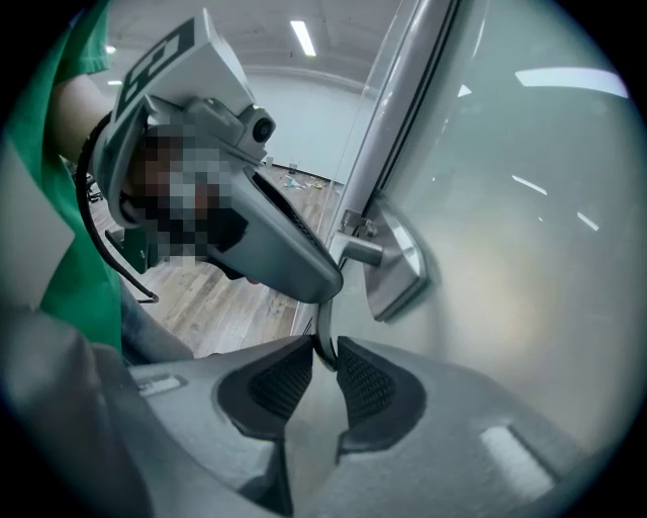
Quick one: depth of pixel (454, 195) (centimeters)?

8.5 centimeters

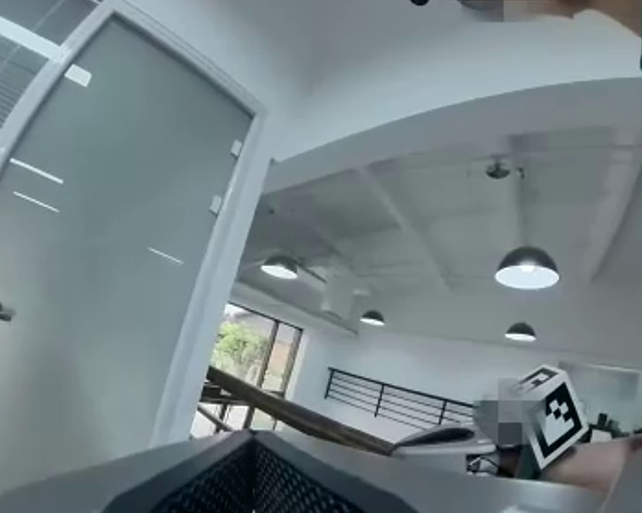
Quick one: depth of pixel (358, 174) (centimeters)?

331.6 centimeters

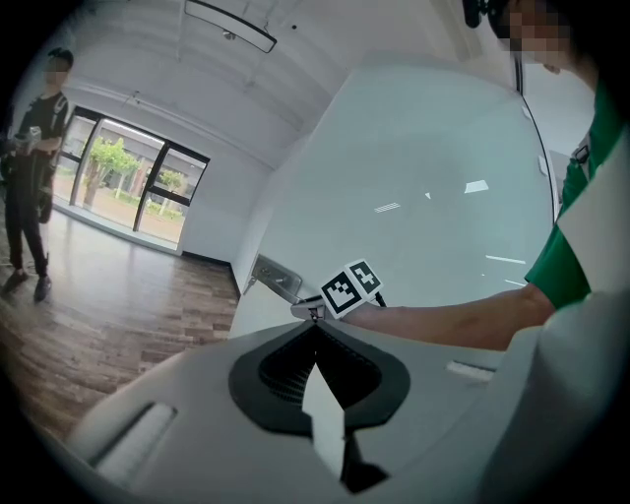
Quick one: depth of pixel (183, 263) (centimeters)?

190.7 centimeters

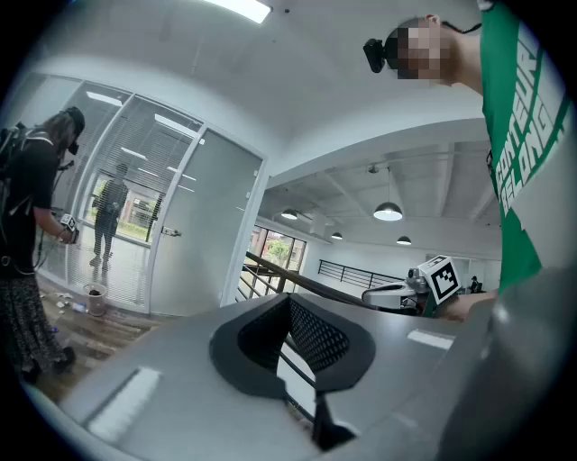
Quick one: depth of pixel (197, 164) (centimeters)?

130.5 centimeters

